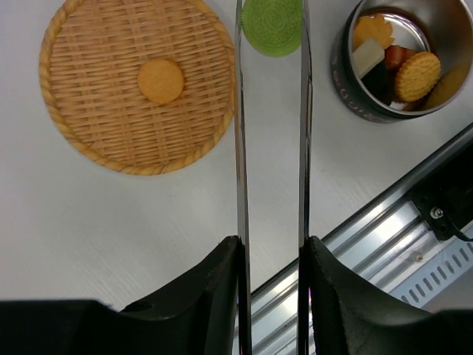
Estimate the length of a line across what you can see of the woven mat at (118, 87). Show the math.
Real size ~ 17.2 cm
Edge pixels: (41, 87), (233, 87)
Apparent size = 233 - 41 = 192 px
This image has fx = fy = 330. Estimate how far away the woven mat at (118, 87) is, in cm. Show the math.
Depth = focal length * real size / apparent size = 330 * 17.2 / 192 = 29.6 cm
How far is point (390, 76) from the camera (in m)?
0.327
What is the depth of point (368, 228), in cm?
36.0
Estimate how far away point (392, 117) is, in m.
0.300
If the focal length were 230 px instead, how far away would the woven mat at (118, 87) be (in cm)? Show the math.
Depth = focal length * real size / apparent size = 230 * 17.2 / 192 = 20.6 cm
